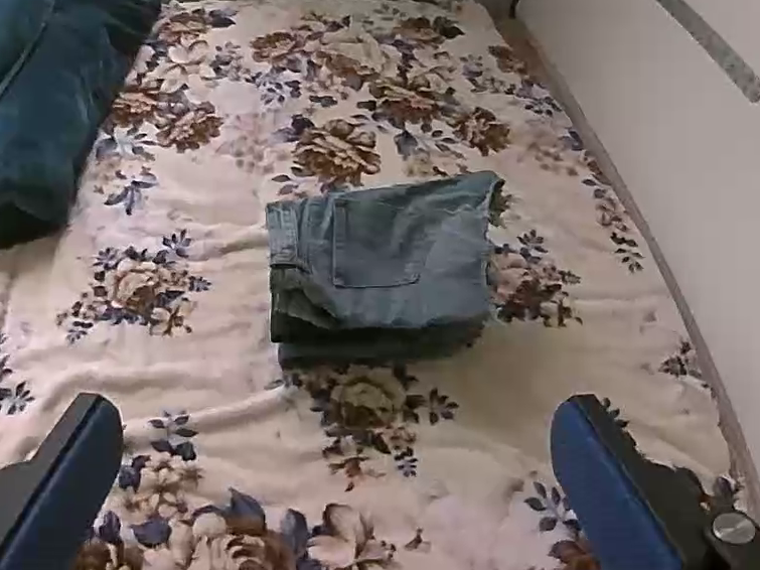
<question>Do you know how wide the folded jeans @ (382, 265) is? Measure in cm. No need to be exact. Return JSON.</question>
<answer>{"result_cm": 27}</answer>
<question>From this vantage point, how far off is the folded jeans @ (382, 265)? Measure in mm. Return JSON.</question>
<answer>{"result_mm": 815}</answer>
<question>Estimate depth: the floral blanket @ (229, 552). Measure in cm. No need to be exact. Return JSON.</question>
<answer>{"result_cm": 65}</answer>
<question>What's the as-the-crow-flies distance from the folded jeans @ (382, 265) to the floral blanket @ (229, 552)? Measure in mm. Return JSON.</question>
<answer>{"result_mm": 413}</answer>
